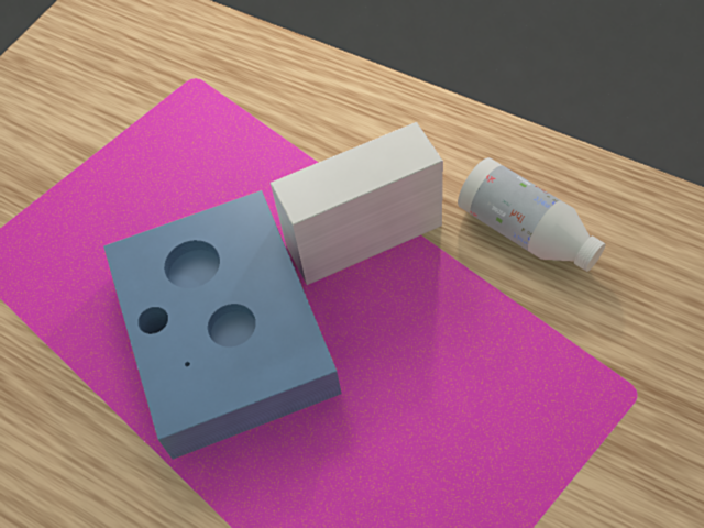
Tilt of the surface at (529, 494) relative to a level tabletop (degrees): 0°
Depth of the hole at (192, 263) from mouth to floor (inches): 0.7 inches
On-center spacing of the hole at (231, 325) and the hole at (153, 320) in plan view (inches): 2.8 inches
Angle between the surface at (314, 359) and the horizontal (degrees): 0°
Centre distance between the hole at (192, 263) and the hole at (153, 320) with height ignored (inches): 2.5 inches
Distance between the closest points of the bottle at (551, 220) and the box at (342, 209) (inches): 0.7 inches
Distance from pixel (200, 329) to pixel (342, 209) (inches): 6.4 inches
